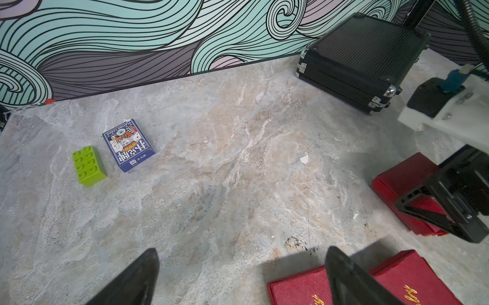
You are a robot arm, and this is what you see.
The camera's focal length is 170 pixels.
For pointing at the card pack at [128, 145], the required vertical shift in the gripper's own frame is down.
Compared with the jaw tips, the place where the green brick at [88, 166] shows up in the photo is higher.
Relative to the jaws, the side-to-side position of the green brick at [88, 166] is 10.1 inches left.
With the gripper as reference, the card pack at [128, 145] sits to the left.
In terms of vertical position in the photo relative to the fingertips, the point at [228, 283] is further down.
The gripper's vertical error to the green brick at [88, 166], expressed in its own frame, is 2.3 inches down.
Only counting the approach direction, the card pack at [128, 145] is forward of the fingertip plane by 8.7 inches.
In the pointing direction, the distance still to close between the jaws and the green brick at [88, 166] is 7.4 inches.
